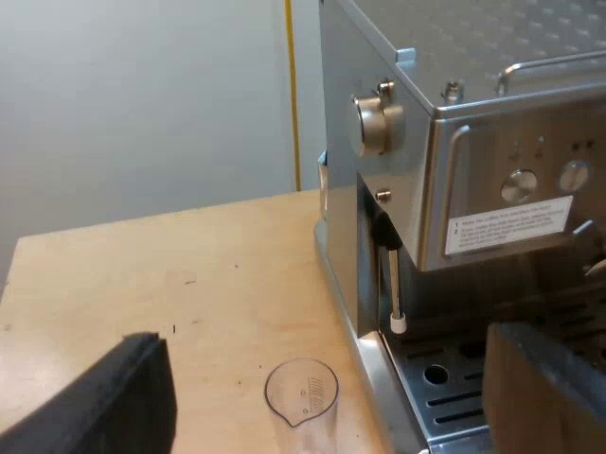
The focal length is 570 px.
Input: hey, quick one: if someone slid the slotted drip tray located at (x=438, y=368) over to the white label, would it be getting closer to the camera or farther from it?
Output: Closer
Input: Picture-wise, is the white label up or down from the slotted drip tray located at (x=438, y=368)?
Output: Up
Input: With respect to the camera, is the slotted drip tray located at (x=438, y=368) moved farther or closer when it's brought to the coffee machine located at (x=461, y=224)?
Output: Closer
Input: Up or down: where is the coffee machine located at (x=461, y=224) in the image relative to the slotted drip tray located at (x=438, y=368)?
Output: Up
